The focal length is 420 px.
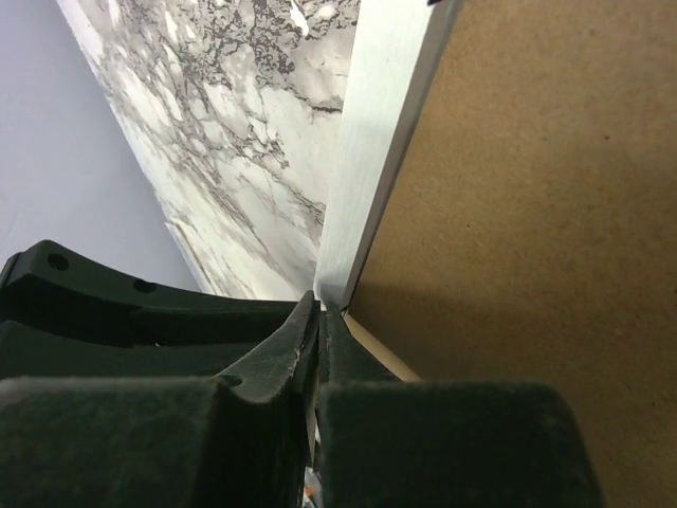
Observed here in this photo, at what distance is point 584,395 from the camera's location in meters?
0.080

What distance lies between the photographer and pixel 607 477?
85 millimetres

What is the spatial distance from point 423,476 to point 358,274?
0.344 feet

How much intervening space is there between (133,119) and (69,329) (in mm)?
292

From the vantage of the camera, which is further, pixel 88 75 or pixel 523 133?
pixel 88 75

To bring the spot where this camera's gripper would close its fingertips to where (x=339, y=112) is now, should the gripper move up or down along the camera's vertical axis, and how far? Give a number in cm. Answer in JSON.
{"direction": "up", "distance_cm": 6.0}

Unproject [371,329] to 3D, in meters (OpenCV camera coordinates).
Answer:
(0.010, 0.025, 0.144)

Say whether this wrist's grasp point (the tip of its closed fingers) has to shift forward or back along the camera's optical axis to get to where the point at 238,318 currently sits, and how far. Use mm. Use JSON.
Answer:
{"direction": "forward", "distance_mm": 31}

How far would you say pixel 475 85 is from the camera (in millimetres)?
67

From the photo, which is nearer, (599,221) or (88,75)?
(599,221)

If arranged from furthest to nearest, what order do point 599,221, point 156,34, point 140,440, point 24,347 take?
point 156,34 → point 24,347 → point 599,221 → point 140,440

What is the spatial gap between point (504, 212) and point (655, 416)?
43 mm

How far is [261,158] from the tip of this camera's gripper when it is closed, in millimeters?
74

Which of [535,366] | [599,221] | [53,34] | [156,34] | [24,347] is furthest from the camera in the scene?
[53,34]

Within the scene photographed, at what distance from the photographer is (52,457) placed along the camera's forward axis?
0.102 feet

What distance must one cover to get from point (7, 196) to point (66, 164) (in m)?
0.075

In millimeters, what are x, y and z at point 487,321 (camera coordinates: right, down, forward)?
(33, 14, 94)

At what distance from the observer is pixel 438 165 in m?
0.083

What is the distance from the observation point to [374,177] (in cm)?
9.8

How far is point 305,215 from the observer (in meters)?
0.170

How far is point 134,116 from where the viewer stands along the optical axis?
382 millimetres

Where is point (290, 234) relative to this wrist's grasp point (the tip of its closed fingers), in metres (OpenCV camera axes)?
(-0.018, -0.030, 0.046)

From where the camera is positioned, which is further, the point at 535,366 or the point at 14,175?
the point at 14,175

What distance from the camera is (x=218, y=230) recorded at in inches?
12.69

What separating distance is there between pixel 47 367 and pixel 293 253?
0.360ft

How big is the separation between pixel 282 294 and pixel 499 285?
0.625 feet

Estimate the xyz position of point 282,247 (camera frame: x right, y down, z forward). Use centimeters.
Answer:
(-3.0, -0.5, 21.3)
